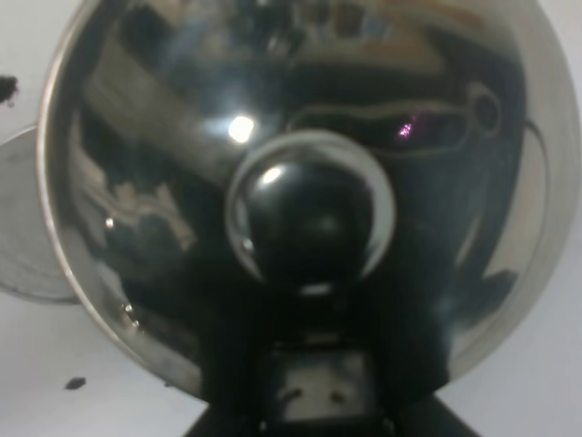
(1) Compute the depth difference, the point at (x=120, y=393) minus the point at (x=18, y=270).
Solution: By about 9.1 cm.
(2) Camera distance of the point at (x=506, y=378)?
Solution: Roughly 43.8 cm from the viewpoint.
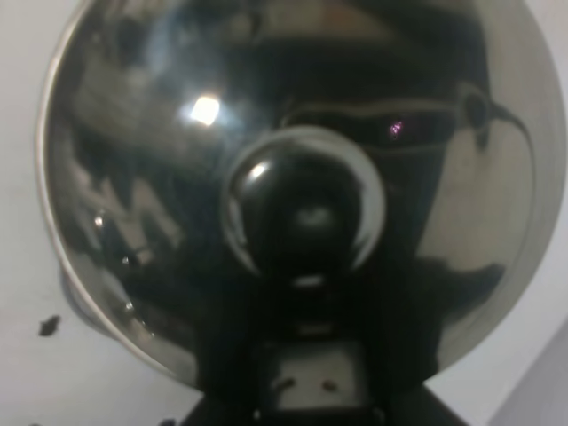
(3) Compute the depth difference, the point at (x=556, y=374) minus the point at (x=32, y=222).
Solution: By about 22.2 cm.
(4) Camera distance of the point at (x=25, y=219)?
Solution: Roughly 21.3 cm from the viewpoint.
